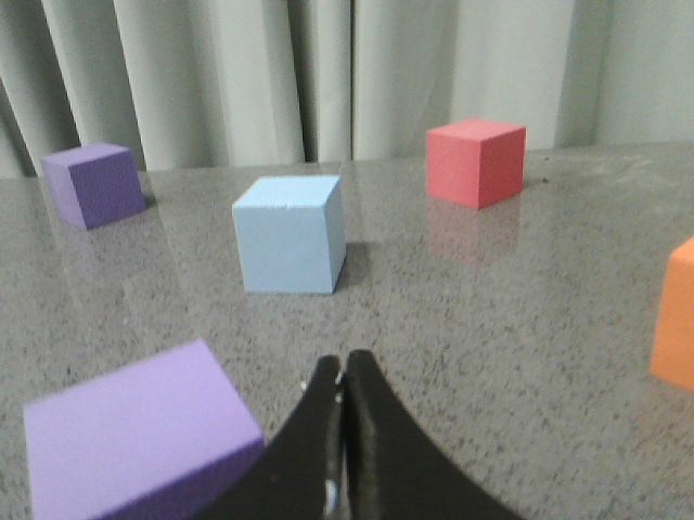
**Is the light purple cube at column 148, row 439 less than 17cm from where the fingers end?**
Yes

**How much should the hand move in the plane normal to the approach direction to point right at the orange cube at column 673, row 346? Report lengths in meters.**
Shift 0.145m right and 0.056m down.

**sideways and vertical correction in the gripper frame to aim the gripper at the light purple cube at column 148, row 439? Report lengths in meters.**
You'd move 0.061m left and 0.037m down.

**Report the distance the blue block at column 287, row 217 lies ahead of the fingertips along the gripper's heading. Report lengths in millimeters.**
Still 218mm.

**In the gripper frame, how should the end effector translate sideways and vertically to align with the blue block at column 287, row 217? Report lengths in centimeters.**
Move 3.9cm left and 2.8cm down.

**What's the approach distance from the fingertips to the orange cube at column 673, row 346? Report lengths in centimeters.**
Estimated 11.5cm.

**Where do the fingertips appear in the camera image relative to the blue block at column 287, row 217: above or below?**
In the camera image, the fingertips are below the blue block at column 287, row 217.

